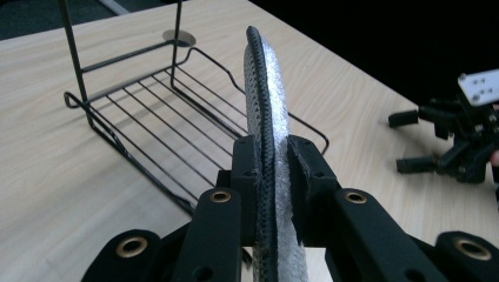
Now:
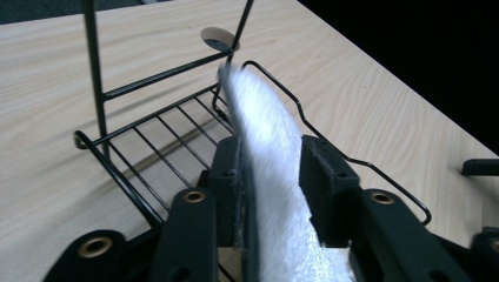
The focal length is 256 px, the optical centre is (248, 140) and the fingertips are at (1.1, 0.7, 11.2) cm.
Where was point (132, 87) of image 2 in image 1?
[102, 64]
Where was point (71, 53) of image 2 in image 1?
[58, 56]
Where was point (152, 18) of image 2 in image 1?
[122, 26]
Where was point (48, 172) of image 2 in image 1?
[50, 132]
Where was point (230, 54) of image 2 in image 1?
[174, 42]
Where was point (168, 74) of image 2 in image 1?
[128, 56]
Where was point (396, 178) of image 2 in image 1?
[327, 131]
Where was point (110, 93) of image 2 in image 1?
[86, 68]
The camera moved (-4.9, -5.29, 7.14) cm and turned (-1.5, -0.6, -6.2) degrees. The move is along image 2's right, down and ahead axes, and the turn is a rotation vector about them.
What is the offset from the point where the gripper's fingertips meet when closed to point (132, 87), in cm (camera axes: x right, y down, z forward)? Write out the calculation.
Match in image 1: (102, 64)
Lens distortion: small
Without the rotation = (102, 64) rotated by (1.5, 0.6, 6.2) degrees = (114, 42)
Parallax in y = 42 - 87 = -45 px
Pixels from centre = 42 - 140 = -98 px
Depth = (focal length × move down - pixels from centre × move ahead) / parallax = (256 × (-5.29) - (-98) × 7.14) / (-45) = (-1354.24 - (-699.72)) / (-45) = -654.52 / (-45) = 14.5 cm
Right of the camera = (x - centre x) × depth / focal length = (132 - 248) × 14.5 / 256 = -6.6 cm
Down from the camera = (y - centre y) × depth / focal length = (87 - 140) × 14.5 / 256 = -3.0 cm
Offset = (right, down, depth) - fingertips = (-6.6, -3.0, 14.5) - (1.1, 0.7, 11.2) = (-7.7, -3.7, 3.3) cm
Between the fingers? no
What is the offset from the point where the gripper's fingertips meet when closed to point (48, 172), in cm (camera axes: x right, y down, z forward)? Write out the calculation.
Match in image 1: (50, 132)
Lens distortion: small
Without the rotation = (50, 132) rotated by (1.5, 0.6, 6.2) degrees = (56, 104)
Parallax in y = 104 - 172 = -68 px
Pixels from centre = 104 - 140 = -36 px
Depth = (focal length × move down - pixels from centre × move ahead) / parallax = (256 × (-5.29) - (-36) × 7.14) / (-68) = (-1354.24 - (-257.04)) / (-68) = -1097.2 / (-68) = 16.1 cm
Right of the camera = (x - centre x) × depth / focal length = (48 - 248) × 16.1 / 256 = -12.6 cm
Down from the camera = (y - centre y) × depth / focal length = (172 - 140) × 16.1 / 256 = 2.0 cm
Offset = (right, down, depth) - fingertips = (-12.6, 2.0, 16.1) - (1.1, 0.7, 11.2) = (-13.7, 1.3, 4.9) cm
Between the fingers? no
